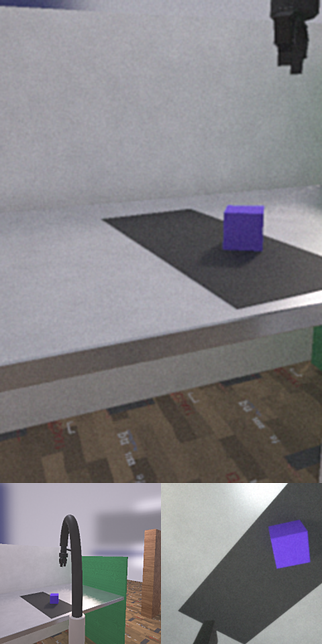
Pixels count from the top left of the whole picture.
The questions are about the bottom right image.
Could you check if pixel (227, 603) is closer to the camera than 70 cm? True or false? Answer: true
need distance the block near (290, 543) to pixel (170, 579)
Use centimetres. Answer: about 28.1 cm
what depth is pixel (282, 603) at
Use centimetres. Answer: about 45.0 cm
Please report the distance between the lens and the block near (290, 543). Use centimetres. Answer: about 30.1 cm
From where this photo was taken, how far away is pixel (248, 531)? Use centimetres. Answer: about 35.8 cm
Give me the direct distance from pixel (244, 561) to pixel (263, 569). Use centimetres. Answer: about 4.7 cm
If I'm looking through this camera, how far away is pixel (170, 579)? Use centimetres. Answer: about 42.9 cm
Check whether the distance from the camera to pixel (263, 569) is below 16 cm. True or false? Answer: false
